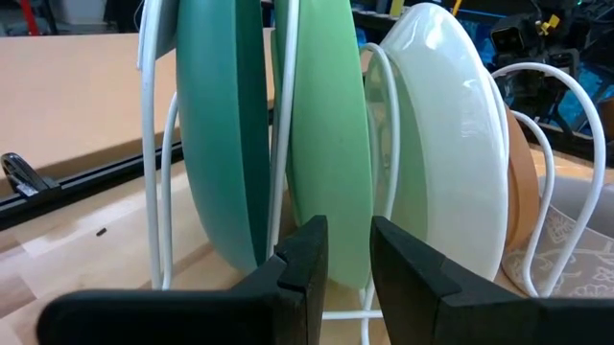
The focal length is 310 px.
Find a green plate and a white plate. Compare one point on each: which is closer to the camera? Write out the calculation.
Green plate: pixel (221, 47), depth ≈ 13.2 cm
White plate: pixel (451, 202), depth ≈ 16.8 cm
Comparison: 13.2 < 16.8
Closer to the camera: green plate
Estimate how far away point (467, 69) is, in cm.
15.5
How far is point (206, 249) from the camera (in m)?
0.293
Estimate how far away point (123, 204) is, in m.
0.329
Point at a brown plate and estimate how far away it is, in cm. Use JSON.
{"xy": [523, 202], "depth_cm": 23.9}
